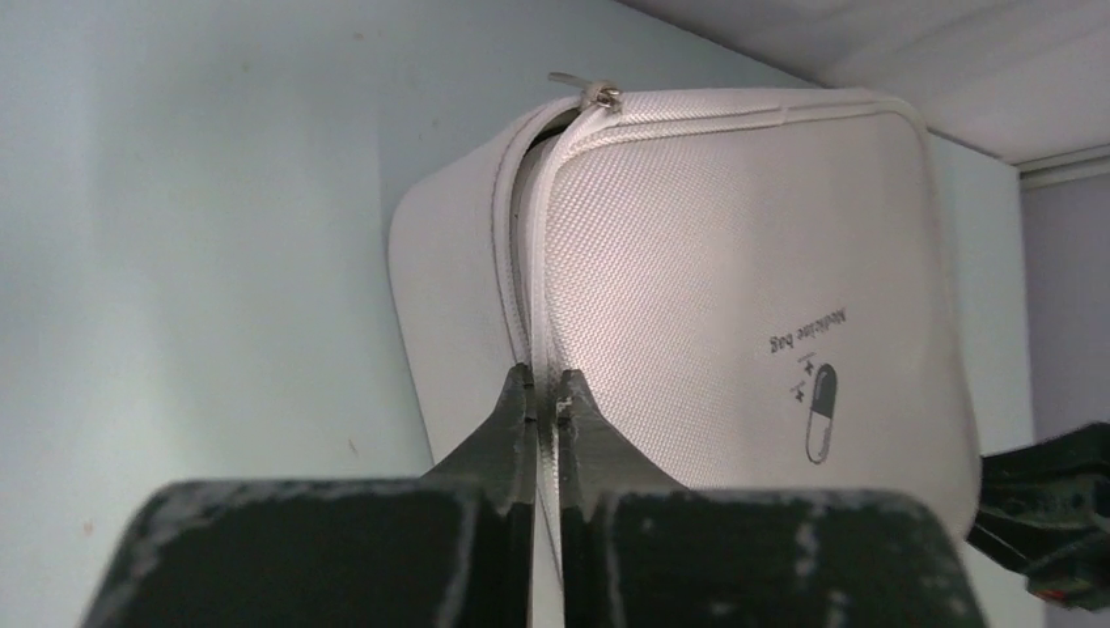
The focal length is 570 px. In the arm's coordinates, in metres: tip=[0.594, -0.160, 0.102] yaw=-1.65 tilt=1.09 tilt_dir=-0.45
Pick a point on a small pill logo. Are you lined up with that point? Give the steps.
Small pill logo: pixel (818, 431)
Going straight down, the gripper lands at: (429, 381)
Offset right in the image ≈ 0.120 m
Offset up in the image ≈ -0.020 m
Image right, in the arm's axes = (cos(yaw), sin(yaw)) = (cos(-1.65), sin(-1.65)) = (-0.079, -0.997)
Image up, in the arm's axes = (-sin(yaw), cos(yaw)) = (0.997, -0.079)
Move = offset right × image right + offset up × image up = 0.120 × (-0.079, -0.997) + (-0.020) × (0.997, -0.079) = (-0.029, -0.118) m
New position = tip + move = (0.594, -0.160) + (-0.029, -0.118) = (0.565, -0.278) m
Distance to move = √((-0.029)² + (-0.118)²) = 0.122 m
Lined up (within 0.02 m)? 0.122 ≥ 0.02, so no
